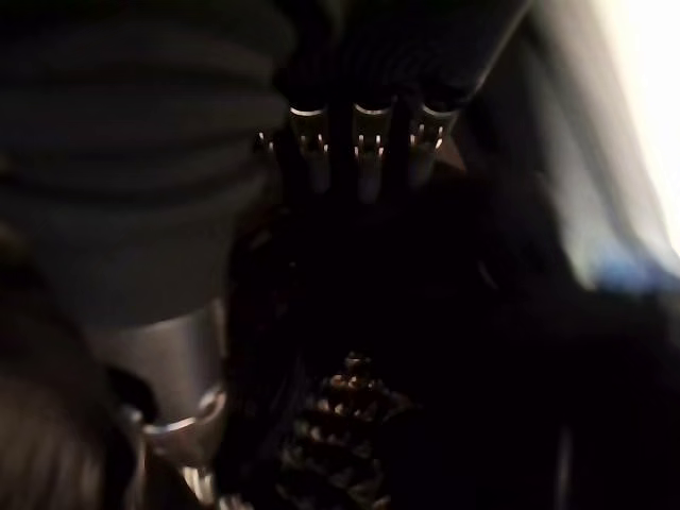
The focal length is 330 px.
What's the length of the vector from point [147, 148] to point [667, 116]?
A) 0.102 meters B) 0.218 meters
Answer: B
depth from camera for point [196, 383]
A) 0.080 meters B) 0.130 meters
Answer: A
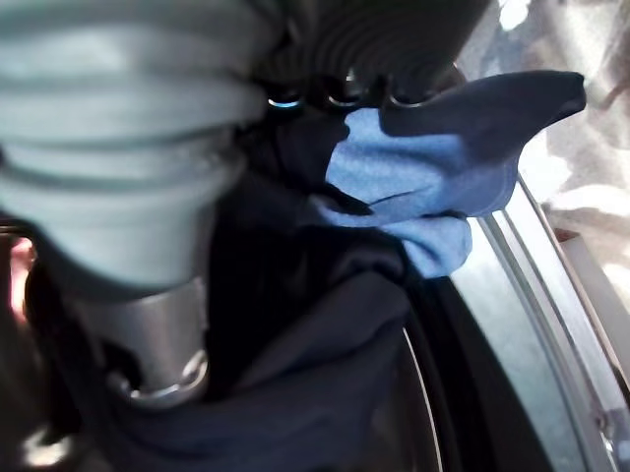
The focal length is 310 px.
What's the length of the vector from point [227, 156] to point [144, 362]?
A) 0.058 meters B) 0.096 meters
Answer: A
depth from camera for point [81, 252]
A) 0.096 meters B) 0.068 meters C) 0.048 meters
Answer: B
